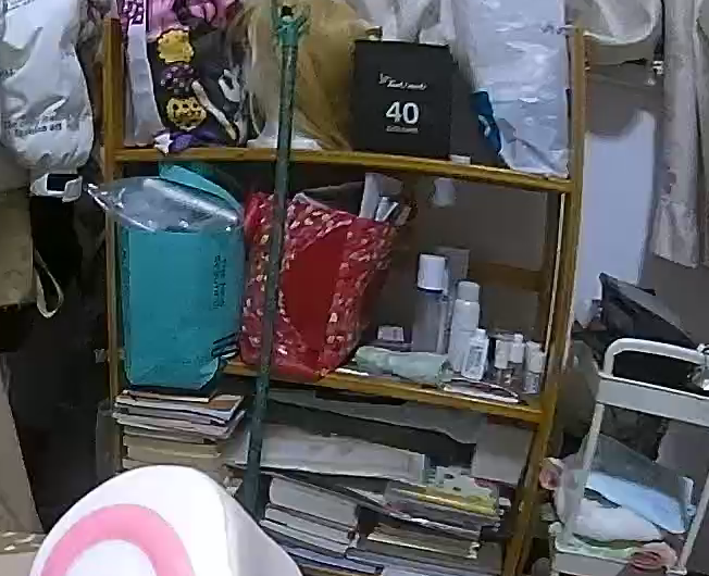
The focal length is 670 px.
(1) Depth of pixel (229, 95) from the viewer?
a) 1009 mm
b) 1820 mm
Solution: a)
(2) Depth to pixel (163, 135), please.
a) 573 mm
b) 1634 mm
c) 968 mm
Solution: c)
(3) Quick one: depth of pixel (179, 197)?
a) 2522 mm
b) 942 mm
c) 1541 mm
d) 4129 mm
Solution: b)
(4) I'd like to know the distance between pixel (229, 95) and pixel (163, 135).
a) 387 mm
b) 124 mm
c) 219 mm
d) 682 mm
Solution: b)
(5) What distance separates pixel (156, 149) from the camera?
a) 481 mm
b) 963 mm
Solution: b)
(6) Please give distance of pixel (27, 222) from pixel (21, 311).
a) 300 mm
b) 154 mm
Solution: b)
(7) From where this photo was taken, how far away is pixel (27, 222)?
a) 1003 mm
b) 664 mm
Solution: a)
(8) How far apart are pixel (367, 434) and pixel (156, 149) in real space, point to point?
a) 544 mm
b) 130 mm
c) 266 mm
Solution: a)
